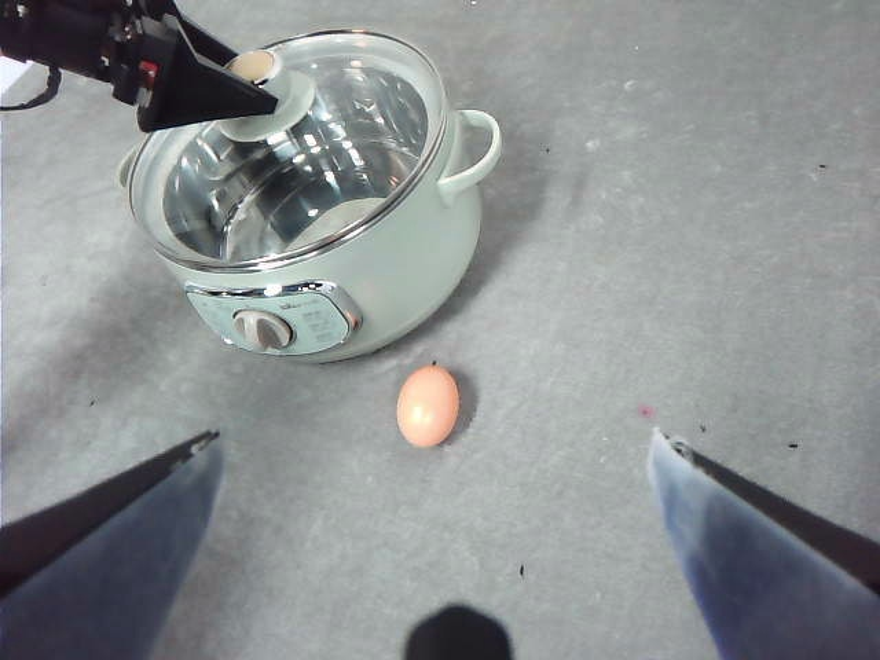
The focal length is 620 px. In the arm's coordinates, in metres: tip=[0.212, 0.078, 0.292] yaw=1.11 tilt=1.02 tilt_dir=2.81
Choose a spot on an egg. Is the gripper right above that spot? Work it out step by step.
Egg: at (428, 404)
Going straight down, the gripper lands at: (543, 657)
Error right in the image ≈ -0.061 m
Error up in the image ≈ 0.144 m
Image right, in the arm's axes = (cos(yaw), sin(yaw)) = (cos(1.11), sin(1.11)) = (0.445, 0.896)
Image up, in the arm's axes = (-sin(yaw), cos(yaw)) = (-0.896, 0.445)
Move = error right × image right + error up × image up = -0.061 × (0.445, 0.896) + 0.144 × (-0.896, 0.445) = (-0.156, 0.009) m
Goal = tip + move = (0.212, 0.078) + (-0.156, 0.009) = (0.056, 0.087) m
Length of the move = √((-0.156)² + 0.009²) = 0.156 m
Lined up (within 0.02 m)? 0.156 ≥ 0.02, so no
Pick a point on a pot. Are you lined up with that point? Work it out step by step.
Pot: at (400, 275)
Going straight down, the gripper lands at: (543, 657)
Error right in the image ≈ -0.071 m
Error up in the image ≈ 0.215 m
Image right, in the arm's axes = (cos(yaw), sin(yaw)) = (cos(1.11), sin(1.11)) = (0.445, 0.896)
Image up, in the arm's axes = (-sin(yaw), cos(yaw)) = (-0.896, 0.445)
Move = error right × image right + error up × image up = -0.071 × (0.445, 0.896) + 0.215 × (-0.896, 0.445) = (-0.224, 0.032) m
Goal = tip + move = (0.212, 0.078) + (-0.224, 0.032) = (-0.012, 0.110) m
Length of the move = √((-0.224)² + 0.032²) = 0.226 m
Lined up (within 0.02 m)? 0.226 ≥ 0.02, so no
